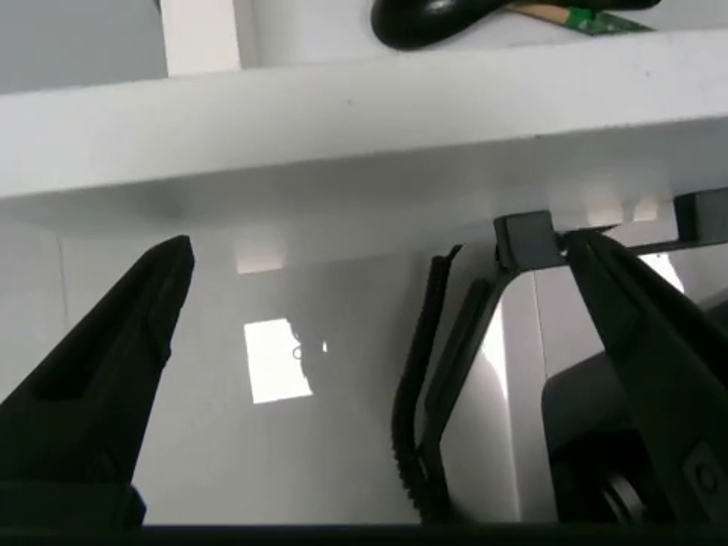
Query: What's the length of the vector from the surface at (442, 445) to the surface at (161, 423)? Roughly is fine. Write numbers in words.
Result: thirty-three centimetres
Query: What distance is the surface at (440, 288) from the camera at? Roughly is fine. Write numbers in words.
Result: fifty-one centimetres
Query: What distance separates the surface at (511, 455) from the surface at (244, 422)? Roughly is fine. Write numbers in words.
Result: thirty-one centimetres
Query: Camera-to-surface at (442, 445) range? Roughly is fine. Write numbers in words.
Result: forty-three centimetres
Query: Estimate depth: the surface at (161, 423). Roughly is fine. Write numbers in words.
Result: fifty-seven centimetres
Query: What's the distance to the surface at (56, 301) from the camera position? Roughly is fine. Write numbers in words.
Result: fifty-three centimetres
